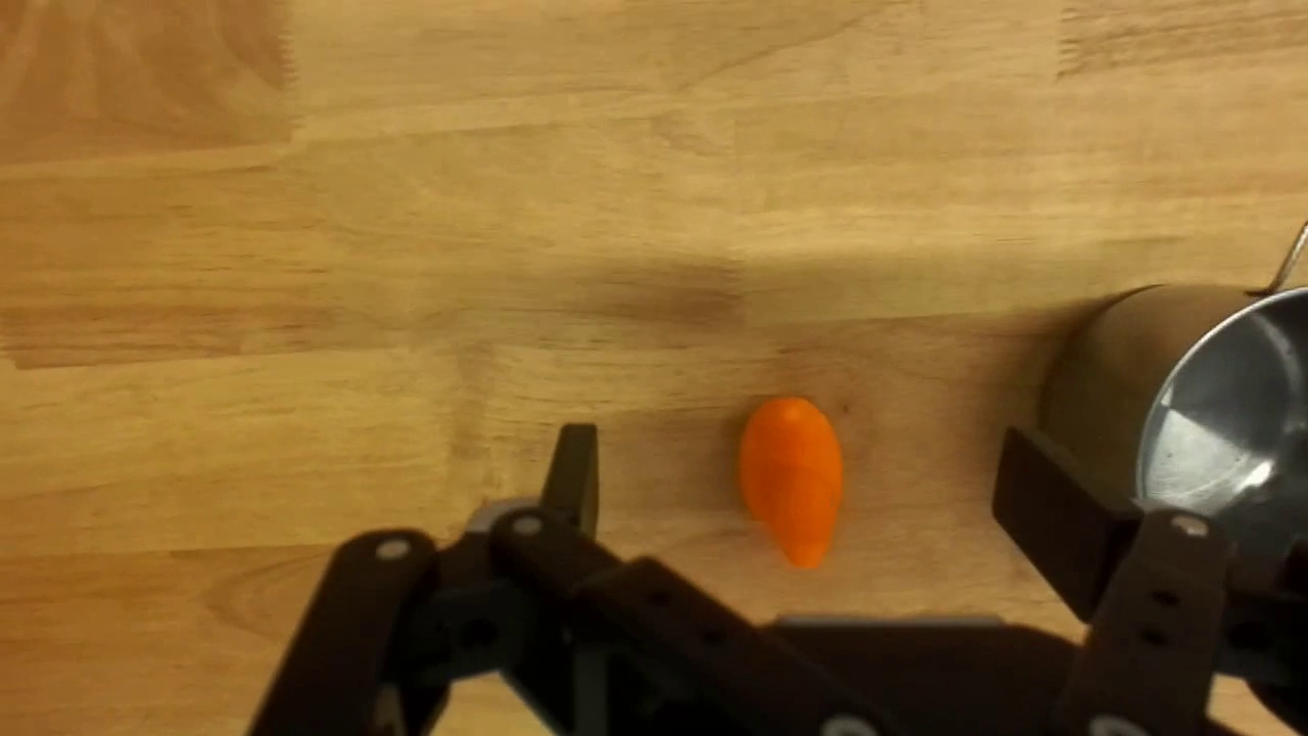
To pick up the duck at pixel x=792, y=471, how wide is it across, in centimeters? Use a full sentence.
The estimated width of the duck at pixel x=792, y=471 is 3.7 cm.
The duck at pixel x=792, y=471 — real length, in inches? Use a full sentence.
At full length, the duck at pixel x=792, y=471 measures close to 2.3 in.
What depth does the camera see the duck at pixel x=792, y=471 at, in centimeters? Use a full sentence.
The duck at pixel x=792, y=471 sits 25.6 cm from the camera.
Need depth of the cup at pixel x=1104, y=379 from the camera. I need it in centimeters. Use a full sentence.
From the viewpoint of this photo, the cup at pixel x=1104, y=379 is 23.1 cm away.
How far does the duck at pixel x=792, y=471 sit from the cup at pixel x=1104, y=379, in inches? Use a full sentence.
In the real scene, the cup at pixel x=1104, y=379 and the duck at pixel x=792, y=471 are separated by 3.9 in, point to point.
